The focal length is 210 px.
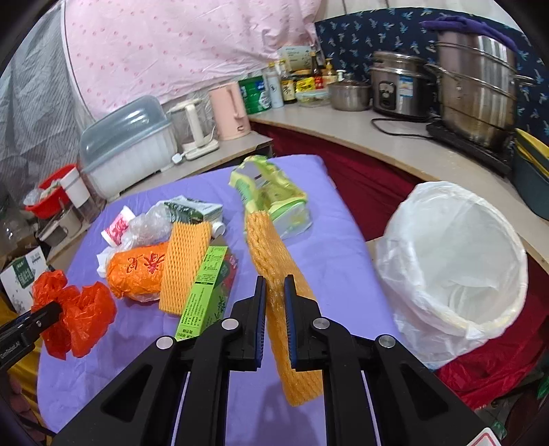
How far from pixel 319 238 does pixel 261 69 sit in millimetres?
1063

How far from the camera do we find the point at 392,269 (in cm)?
22.0

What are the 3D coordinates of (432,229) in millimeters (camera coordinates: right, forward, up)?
(296, 324, 3)

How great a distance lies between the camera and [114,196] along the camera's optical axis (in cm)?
64.3

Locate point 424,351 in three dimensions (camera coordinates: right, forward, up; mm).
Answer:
(191, 191, -156)

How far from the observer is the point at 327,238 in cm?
30.9

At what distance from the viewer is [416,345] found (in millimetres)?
200

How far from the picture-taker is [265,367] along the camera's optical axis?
190mm

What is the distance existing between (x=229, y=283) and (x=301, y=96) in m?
0.86

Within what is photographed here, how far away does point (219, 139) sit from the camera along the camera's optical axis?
33.29 inches

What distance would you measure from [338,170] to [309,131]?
16.2 centimetres

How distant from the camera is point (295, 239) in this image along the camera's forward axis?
317 mm

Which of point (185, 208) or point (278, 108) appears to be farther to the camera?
point (278, 108)

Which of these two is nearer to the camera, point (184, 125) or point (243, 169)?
point (243, 169)

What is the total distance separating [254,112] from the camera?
0.89m

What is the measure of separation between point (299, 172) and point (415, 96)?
53.7 cm

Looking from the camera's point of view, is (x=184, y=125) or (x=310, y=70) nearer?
(x=184, y=125)

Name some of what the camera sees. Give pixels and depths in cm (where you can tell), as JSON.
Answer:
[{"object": "orange foam net sleeve", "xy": [274, 274]}, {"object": "purple tablecloth", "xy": [343, 247], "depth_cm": 29.2}, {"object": "white-lined trash bin", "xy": [456, 260], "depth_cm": 32.3}]
